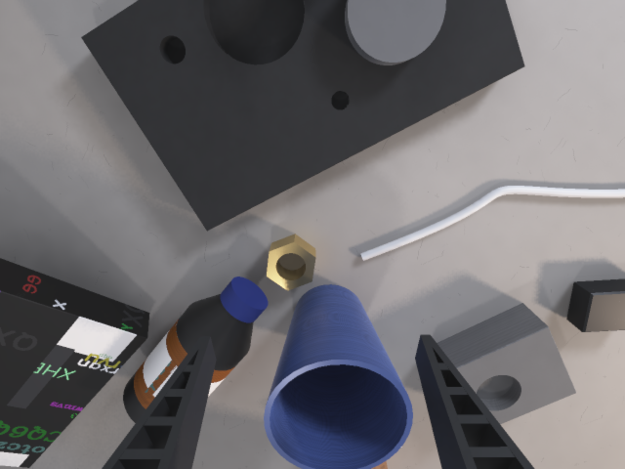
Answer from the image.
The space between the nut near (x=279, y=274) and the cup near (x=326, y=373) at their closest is 0.011 meters.
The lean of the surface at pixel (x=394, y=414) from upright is 7 deg.
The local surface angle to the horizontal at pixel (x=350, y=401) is 83 deg.
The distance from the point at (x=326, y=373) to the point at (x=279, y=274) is 0.079 meters.
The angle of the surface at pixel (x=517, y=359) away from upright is 90 deg.
